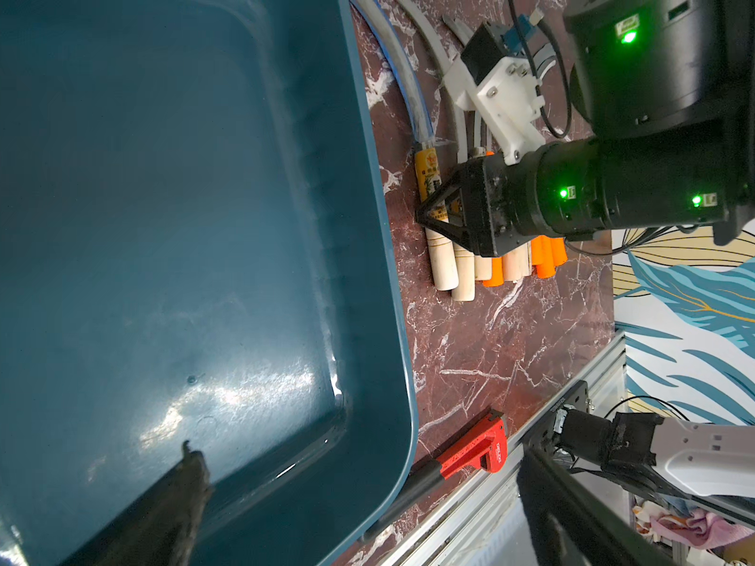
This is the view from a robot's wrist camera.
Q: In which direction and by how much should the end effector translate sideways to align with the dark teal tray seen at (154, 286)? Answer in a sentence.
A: Measured sideways from the fingers, the position of the dark teal tray seen at (154, 286) is 123 millimeters to the left.
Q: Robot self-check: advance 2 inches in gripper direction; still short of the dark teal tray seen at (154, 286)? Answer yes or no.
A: Yes
